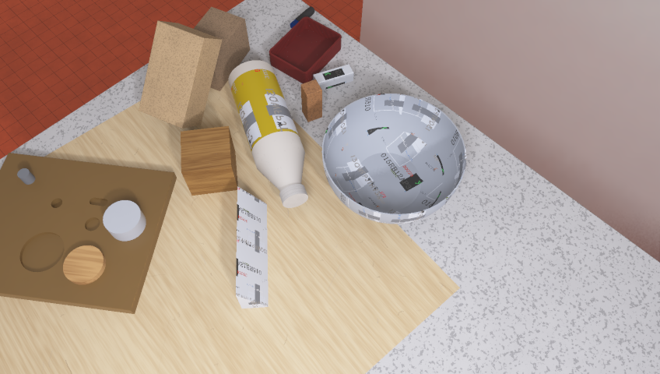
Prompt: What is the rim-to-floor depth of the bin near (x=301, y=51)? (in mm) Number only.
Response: 20

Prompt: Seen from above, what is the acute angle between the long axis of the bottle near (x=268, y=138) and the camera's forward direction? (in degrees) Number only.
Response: 20

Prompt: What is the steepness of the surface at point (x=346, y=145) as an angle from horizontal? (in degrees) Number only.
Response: 50

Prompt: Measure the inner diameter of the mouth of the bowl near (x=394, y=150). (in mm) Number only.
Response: 156

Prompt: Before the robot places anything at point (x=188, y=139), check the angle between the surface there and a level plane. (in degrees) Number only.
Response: 0

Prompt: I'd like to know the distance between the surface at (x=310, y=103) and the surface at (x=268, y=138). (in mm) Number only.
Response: 84

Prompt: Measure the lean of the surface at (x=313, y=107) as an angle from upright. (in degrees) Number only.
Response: 0

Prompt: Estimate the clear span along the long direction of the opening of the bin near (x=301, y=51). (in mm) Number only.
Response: 81

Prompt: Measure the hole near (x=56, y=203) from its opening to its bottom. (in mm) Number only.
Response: 8

